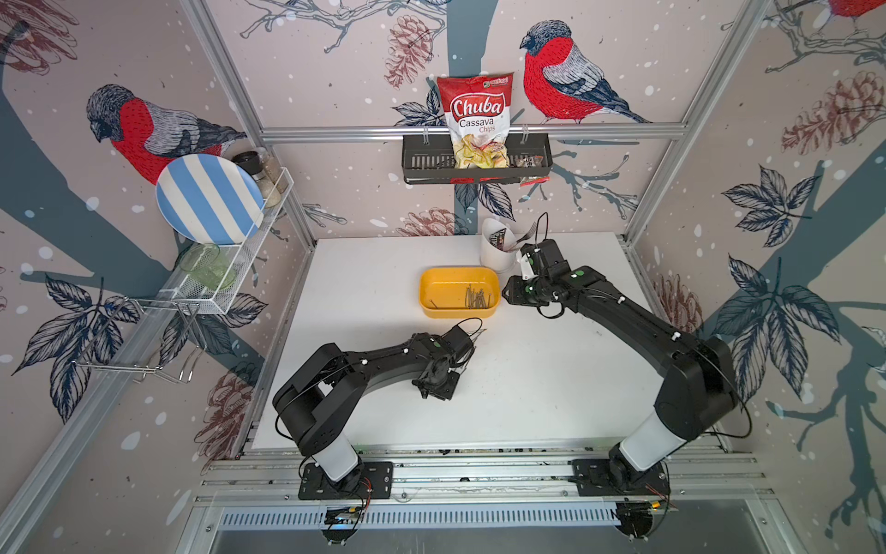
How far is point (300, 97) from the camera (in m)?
0.907
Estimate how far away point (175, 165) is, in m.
0.697
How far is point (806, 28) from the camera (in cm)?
64.0
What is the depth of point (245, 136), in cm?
92.2
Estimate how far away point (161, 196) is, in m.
0.666
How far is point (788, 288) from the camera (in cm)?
69.0
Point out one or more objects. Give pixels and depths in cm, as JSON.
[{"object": "yellow plastic storage box", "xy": [446, 293], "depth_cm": 107.9}, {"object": "dark lid spice jar", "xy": [251, 161], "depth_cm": 80.9}, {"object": "red Chuba chips bag", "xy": [477, 106], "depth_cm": 81.3}, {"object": "green glass bowl", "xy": [206, 265], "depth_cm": 68.4}, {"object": "clear wire dish rack", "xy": [146, 338], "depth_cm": 58.2}, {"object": "blue white striped plate", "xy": [207, 199], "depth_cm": 73.3}]
